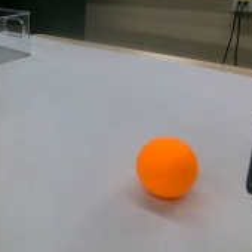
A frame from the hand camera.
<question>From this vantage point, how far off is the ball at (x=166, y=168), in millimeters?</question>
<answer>206 millimeters</answer>
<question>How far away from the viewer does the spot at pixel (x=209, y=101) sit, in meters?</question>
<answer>0.37 meters</answer>
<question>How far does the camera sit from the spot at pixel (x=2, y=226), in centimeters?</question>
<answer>19 centimeters</answer>
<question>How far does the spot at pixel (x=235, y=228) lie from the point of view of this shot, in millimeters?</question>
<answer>208 millimeters</answer>
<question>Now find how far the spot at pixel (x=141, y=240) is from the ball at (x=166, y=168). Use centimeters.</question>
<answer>5 centimeters</answer>
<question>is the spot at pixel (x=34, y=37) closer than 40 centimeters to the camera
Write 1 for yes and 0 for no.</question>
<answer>0</answer>
